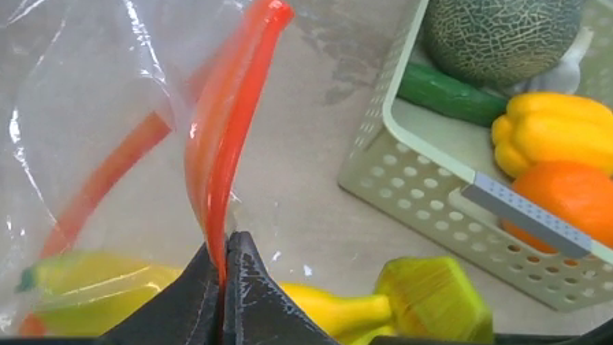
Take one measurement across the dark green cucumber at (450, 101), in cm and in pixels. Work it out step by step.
Actual span ~ 2.9 cm
Edges: (445, 116), (459, 81)
Apparent span = sqrt((459 - 445)**2 + (116 - 81)**2) = 38 px
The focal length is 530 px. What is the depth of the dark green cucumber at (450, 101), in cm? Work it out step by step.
Depth = focal length * actual span / apparent span = 530 * 2.9 / 38 = 40.4 cm
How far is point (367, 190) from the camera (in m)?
0.359
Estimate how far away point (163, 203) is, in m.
0.322
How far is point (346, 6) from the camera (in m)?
0.487
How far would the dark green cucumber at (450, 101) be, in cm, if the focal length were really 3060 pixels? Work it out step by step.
Depth = focal length * actual span / apparent span = 3060 * 2.9 / 38 = 233.5 cm
